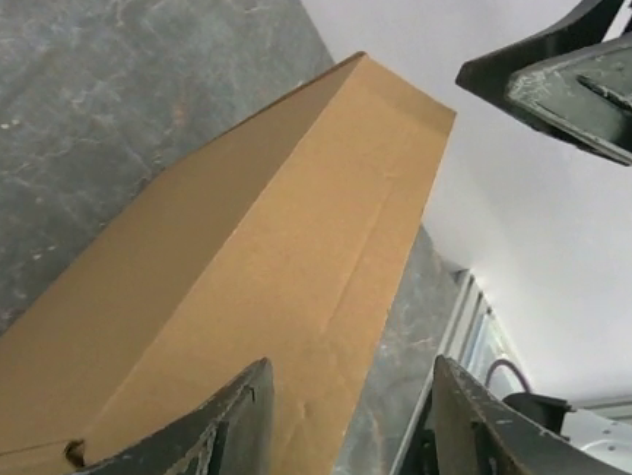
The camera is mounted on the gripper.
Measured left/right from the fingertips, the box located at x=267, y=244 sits 2.9 cm left.
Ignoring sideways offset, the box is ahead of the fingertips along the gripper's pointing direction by 6.3 cm.
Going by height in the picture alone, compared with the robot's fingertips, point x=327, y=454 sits lower.
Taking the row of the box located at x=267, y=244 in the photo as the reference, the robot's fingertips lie below it.
